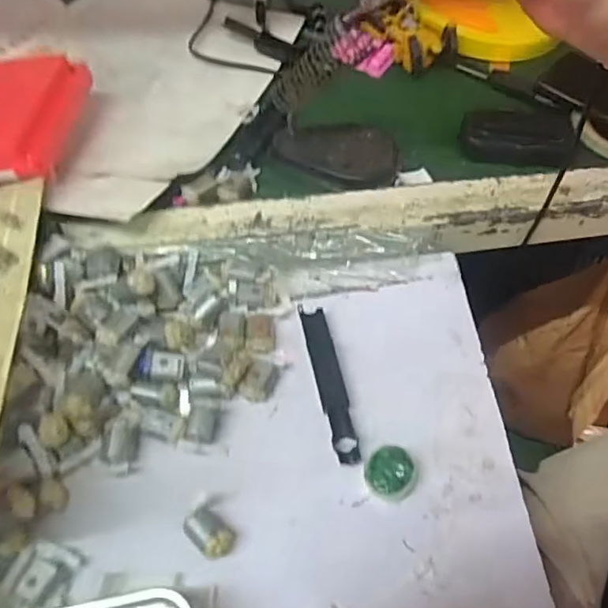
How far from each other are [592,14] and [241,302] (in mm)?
302

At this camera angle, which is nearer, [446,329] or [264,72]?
[446,329]

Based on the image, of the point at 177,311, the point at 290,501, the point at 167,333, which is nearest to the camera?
the point at 290,501

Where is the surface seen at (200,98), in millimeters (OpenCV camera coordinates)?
(-88, -191, 563)

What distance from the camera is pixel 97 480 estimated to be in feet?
1.213

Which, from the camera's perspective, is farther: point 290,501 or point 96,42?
point 96,42

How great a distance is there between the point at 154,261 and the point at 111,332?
69 mm

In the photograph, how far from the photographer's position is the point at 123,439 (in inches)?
14.48

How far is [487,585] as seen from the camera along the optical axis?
11.87 inches

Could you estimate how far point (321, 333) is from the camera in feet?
1.343

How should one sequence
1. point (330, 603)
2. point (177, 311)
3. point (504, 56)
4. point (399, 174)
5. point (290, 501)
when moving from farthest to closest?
point (504, 56) → point (399, 174) → point (177, 311) → point (290, 501) → point (330, 603)

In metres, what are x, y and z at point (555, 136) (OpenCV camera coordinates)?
(0.244, -0.162, 0.498)

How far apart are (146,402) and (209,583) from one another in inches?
4.81

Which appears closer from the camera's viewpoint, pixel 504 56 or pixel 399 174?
pixel 399 174

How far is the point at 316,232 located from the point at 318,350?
0.103 m

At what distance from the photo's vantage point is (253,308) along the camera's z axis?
0.424 m

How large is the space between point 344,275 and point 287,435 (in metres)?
0.136

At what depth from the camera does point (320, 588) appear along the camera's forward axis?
320 millimetres

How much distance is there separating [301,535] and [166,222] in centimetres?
26.6

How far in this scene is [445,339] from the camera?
1.306 ft

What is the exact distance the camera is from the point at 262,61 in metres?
0.583

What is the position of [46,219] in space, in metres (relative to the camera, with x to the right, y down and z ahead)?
(-0.180, -0.059, 0.456)

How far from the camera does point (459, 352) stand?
39.1cm
